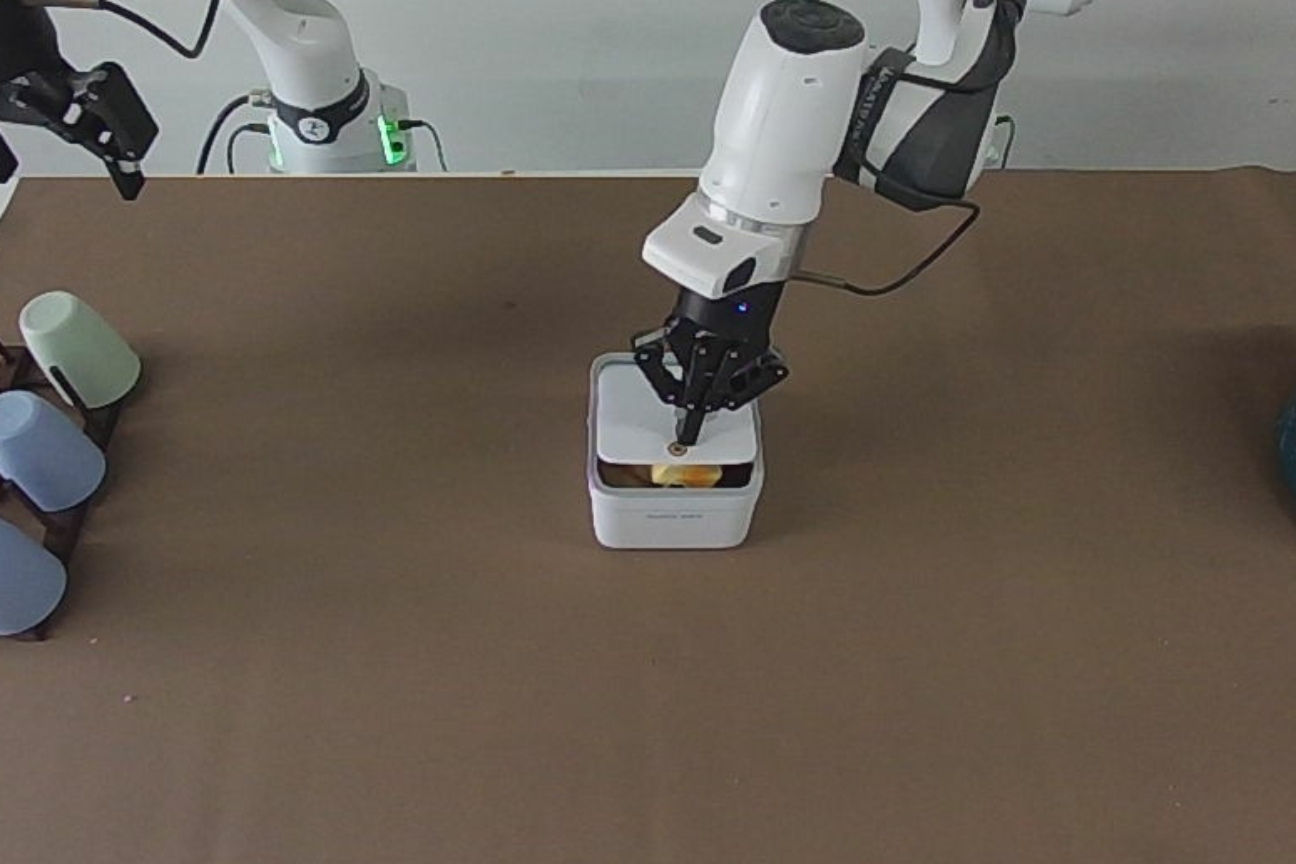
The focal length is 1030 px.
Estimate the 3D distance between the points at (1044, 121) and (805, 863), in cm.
165.9
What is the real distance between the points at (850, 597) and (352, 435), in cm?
50.8
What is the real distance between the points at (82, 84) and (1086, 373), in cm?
94.4
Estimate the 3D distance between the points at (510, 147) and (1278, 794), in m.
1.628
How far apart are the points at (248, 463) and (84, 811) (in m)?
0.326
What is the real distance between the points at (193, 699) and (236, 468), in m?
0.225
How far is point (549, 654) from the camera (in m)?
0.897
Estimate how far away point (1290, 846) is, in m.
0.817
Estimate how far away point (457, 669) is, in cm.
88.5
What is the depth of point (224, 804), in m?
0.819
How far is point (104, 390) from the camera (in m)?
1.001
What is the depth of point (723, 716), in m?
0.867
